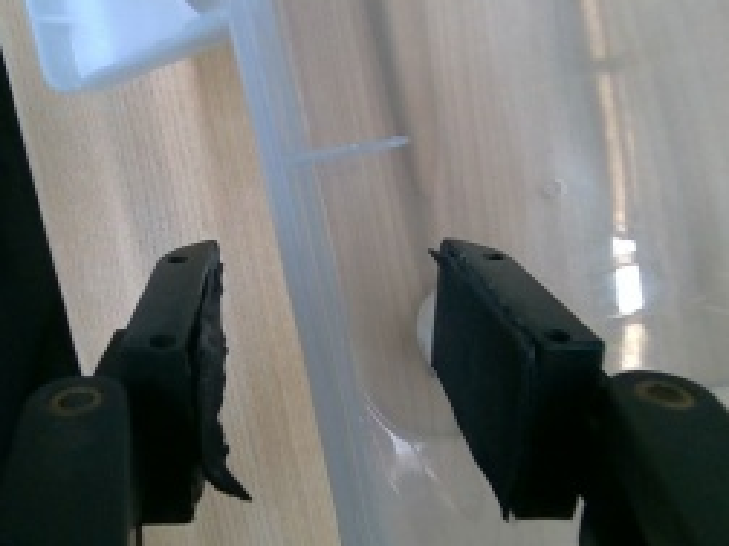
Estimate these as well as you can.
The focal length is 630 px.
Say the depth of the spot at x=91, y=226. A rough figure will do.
19 centimetres

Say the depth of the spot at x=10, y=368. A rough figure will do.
24 centimetres

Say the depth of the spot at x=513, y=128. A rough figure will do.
20 centimetres

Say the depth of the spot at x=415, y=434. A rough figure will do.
21 centimetres

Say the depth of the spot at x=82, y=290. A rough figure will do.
19 centimetres

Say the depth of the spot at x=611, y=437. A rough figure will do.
7 centimetres

